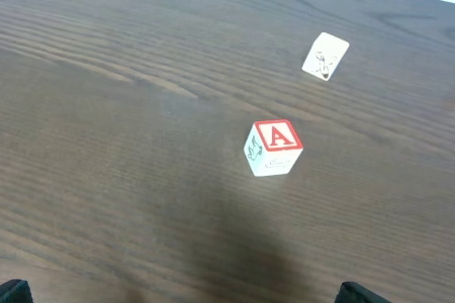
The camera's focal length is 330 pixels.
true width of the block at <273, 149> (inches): 1.7
